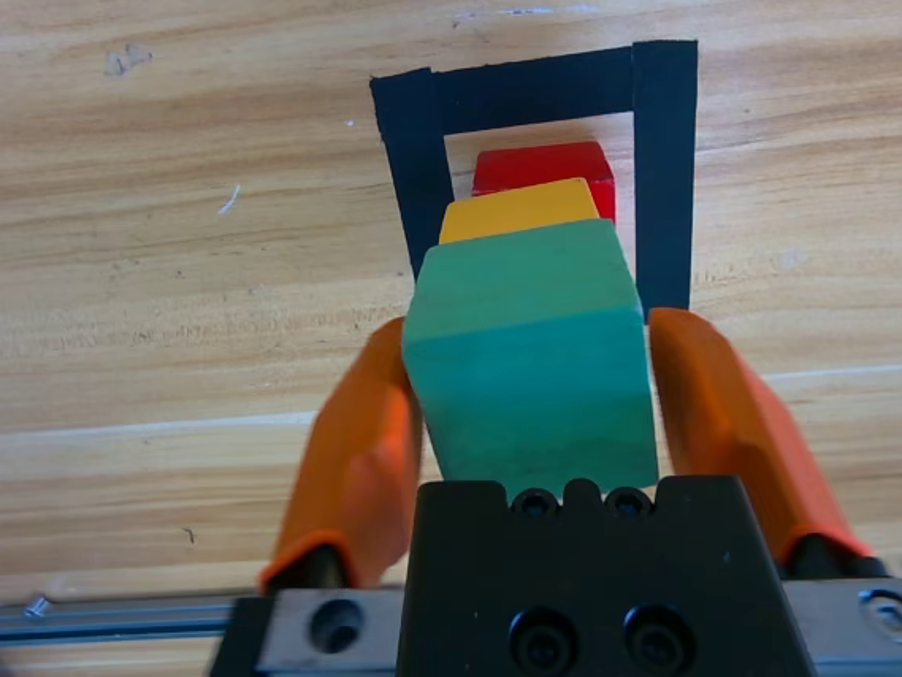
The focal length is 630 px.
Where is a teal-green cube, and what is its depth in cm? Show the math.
Location: (525, 352)
Edge pixels: (412, 380), (644, 349)
Size in pixels = √((644 − 412)² + (380 − 349)²) = 234 px
Real size ≈ 4.0 cm
Depth = focal length × real size / size in pixels = 630 × 4.0 / 234 = 10.8 cm
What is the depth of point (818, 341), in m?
0.24
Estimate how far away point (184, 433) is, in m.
0.27
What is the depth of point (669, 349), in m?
0.12
